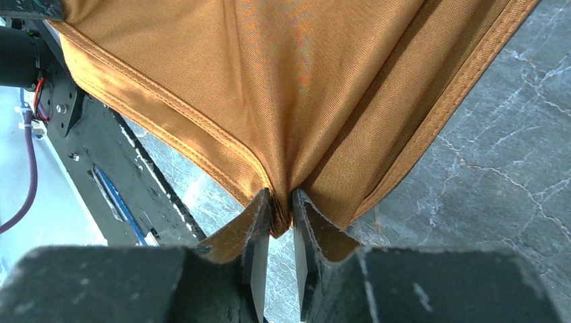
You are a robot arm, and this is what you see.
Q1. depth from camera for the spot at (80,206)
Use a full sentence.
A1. The range from the camera to the spot at (80,206) is 32.7cm.

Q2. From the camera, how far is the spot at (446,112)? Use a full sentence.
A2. Relative to the camera, the spot at (446,112) sits at a depth of 12.5cm.

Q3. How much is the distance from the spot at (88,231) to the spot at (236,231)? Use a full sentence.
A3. The spot at (236,231) lies at a distance from the spot at (88,231) of about 31.4cm.

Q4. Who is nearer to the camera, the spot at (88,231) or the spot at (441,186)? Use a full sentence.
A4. Between the spot at (441,186) and the spot at (88,231), the nearer to the camera turns out to be the spot at (441,186).

